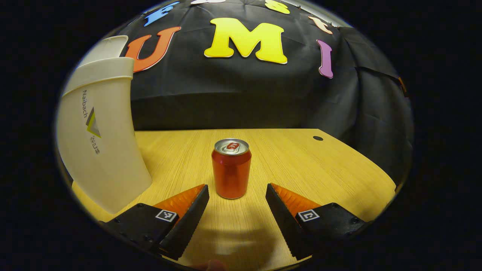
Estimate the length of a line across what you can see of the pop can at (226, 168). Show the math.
Physical span ≈ 5.5 cm
Opposite edges: (212, 168), (249, 168)
Apparent span = 249 − 212 = 37 px
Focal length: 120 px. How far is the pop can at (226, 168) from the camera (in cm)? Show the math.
Depth = focal length × physical span / apparent span = 120 × 5.5 / 37 = 17.8 cm
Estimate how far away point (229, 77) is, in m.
0.405
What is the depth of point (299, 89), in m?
0.459
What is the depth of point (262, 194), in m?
0.205
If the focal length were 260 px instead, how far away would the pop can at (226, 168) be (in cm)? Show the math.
Depth = focal length × physical span / apparent span = 260 × 5.5 / 37 = 38.6 cm
